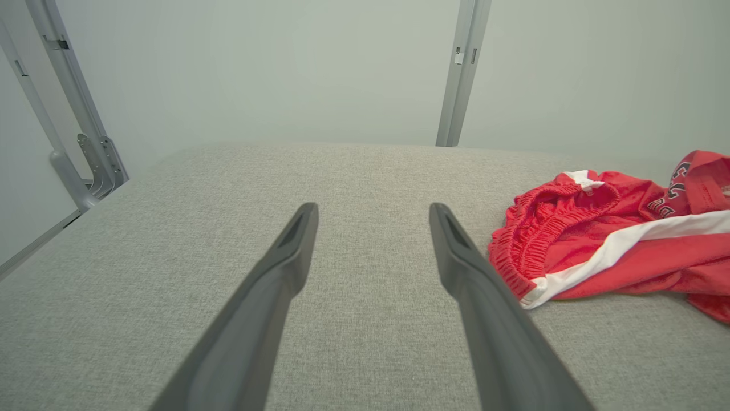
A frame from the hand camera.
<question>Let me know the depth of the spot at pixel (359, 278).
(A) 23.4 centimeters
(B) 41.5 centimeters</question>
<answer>A</answer>
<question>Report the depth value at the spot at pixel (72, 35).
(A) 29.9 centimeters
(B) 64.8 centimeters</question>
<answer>B</answer>
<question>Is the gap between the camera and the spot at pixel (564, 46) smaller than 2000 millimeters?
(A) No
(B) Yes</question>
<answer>B</answer>
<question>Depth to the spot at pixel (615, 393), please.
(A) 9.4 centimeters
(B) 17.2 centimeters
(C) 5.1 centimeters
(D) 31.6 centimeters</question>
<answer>B</answer>
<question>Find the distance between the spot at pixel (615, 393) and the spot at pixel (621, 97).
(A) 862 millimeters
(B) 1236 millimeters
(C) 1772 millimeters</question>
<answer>A</answer>
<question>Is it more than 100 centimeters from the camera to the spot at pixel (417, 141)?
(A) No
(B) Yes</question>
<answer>A</answer>
